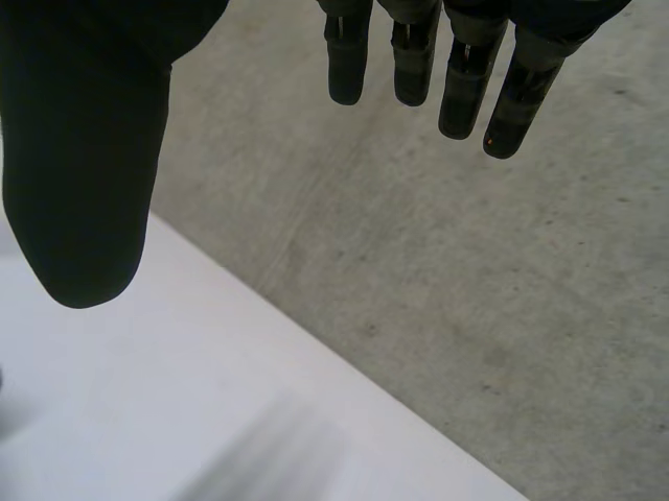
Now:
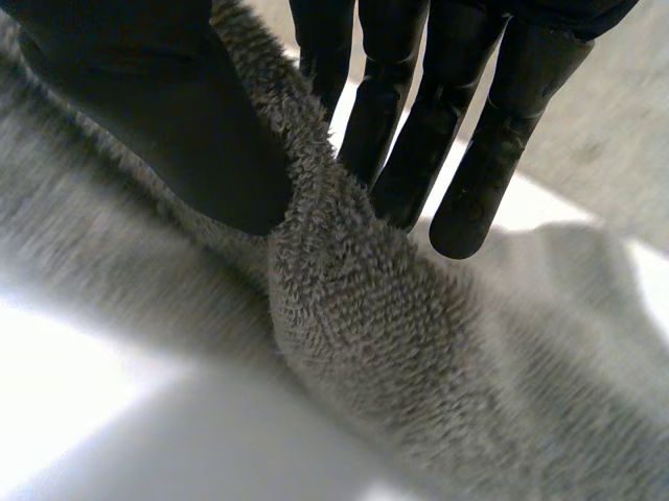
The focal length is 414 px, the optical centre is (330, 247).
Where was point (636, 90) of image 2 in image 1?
[397, 288]
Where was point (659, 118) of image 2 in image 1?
[412, 312]
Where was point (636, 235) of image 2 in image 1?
[403, 400]
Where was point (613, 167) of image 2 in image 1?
[385, 344]
